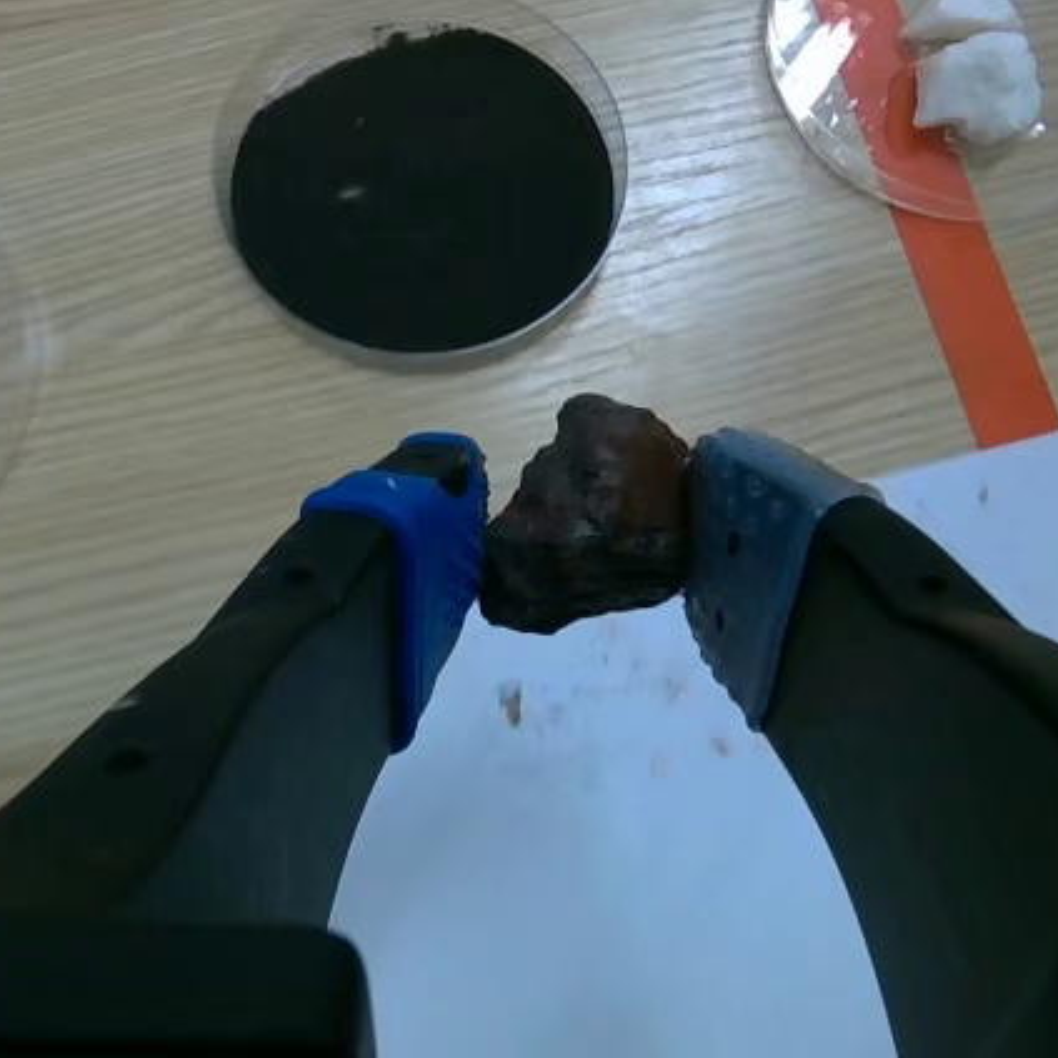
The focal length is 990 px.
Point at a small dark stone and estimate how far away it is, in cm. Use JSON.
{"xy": [591, 534], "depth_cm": 13.5}
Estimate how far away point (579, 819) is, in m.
0.194
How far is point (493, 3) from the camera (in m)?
0.234
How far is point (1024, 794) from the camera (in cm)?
8.0
